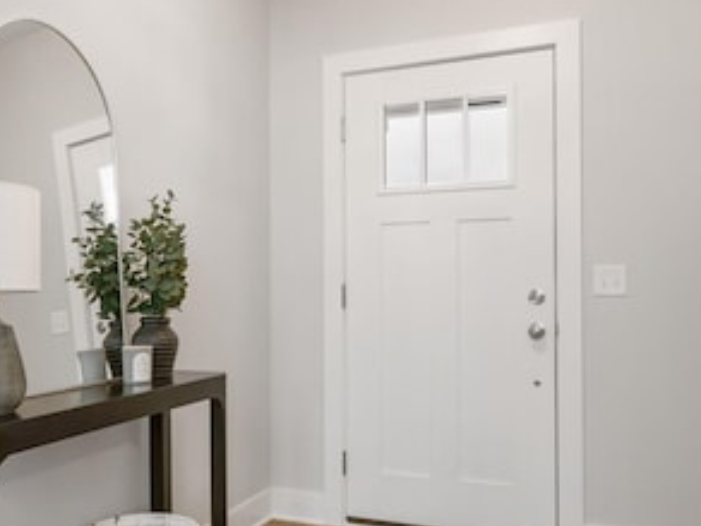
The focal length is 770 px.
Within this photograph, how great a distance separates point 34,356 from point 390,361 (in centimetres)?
174

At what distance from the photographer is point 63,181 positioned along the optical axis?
7.01 feet

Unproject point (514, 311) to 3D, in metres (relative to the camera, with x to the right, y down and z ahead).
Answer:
(0.65, 0.20, 3.22)

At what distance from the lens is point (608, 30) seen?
124 inches

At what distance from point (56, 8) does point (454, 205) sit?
177 centimetres

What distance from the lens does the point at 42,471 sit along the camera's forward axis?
207 cm

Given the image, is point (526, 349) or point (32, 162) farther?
point (526, 349)

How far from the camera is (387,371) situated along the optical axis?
3393 mm

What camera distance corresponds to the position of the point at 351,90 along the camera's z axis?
3.48 m

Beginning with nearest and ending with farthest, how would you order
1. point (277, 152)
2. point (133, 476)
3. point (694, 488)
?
point (133, 476)
point (694, 488)
point (277, 152)

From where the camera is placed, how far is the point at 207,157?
306 centimetres

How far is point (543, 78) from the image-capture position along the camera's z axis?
3210 mm

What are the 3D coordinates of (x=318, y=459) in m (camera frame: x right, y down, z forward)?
(-0.16, 0.90, 3.47)

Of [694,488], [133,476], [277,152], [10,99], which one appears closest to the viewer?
[10,99]

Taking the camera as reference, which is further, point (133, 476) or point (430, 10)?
point (430, 10)

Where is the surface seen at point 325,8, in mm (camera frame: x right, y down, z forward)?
(-129, -1152, 3538)

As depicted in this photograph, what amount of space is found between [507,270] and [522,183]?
1.16 feet

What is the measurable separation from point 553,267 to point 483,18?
1067 millimetres

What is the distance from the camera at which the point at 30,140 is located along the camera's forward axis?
6.51ft

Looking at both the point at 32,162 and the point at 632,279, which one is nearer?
the point at 32,162

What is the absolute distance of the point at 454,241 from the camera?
330cm

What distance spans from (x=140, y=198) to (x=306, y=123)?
1.14m

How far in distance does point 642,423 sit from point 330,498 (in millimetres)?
1324
